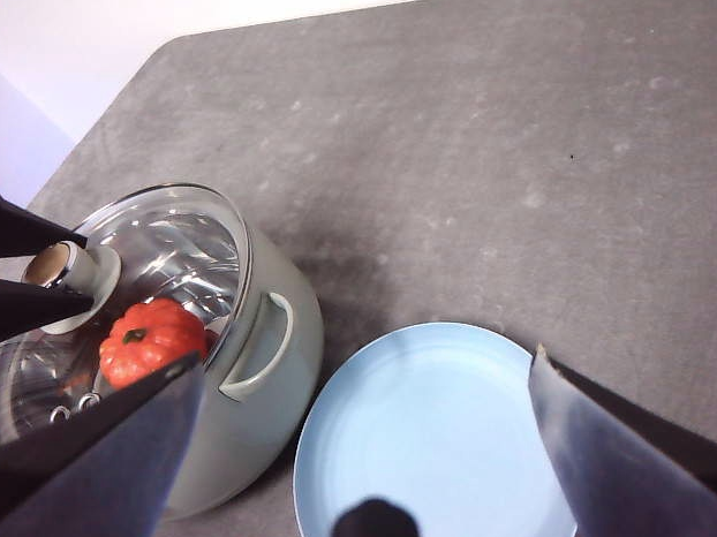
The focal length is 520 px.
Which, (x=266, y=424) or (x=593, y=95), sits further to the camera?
(x=593, y=95)

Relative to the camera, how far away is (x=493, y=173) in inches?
19.52

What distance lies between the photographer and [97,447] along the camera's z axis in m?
0.085

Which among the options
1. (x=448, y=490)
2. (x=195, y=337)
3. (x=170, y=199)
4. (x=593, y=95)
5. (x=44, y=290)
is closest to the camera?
(x=44, y=290)

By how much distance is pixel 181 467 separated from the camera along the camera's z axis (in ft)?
1.136

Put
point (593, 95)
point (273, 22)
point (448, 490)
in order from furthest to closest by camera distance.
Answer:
point (273, 22), point (593, 95), point (448, 490)

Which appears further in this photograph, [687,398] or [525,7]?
[525,7]

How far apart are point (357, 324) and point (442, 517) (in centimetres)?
17.3

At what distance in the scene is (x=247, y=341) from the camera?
344 mm

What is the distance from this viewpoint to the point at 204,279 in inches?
19.66

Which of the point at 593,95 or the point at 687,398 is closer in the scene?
the point at 687,398

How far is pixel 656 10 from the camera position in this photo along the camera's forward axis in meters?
0.525

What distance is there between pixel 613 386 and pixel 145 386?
1.092 ft

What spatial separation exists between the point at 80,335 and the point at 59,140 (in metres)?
1.041

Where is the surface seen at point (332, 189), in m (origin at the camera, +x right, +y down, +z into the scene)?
(-0.029, -0.088, 0.576)

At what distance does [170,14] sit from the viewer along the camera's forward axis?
3.096 ft

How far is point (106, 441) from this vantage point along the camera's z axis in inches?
3.45

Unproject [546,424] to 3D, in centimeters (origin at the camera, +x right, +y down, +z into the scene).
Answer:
(4.3, 3.6, 11.9)

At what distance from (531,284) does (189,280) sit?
1.026ft

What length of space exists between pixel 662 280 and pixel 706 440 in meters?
0.333

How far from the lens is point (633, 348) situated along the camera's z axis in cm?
35.9

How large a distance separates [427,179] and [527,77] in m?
0.157

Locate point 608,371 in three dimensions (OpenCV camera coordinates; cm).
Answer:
(17.2, 7.1, 35.8)
